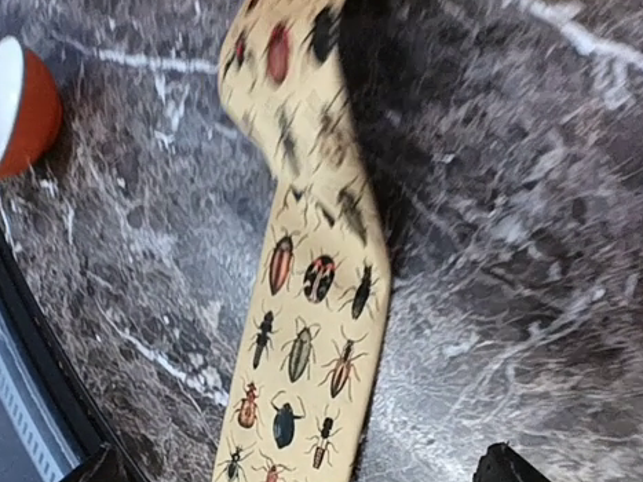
Q1. I want to know how far point (409, 271) is from the camera.
a. 2.6 inches
b. 7.5 inches
c. 1.5 inches
d. 4.4 inches
A1. b

Q2. So is point (435, 266) further from the camera than 20 inches, would you say?
a. Yes
b. No
A2. b

Q3. how far point (409, 271) from point (22, 267)
a. 5.7 inches
b. 13.0 inches
c. 8.6 inches
A3. b

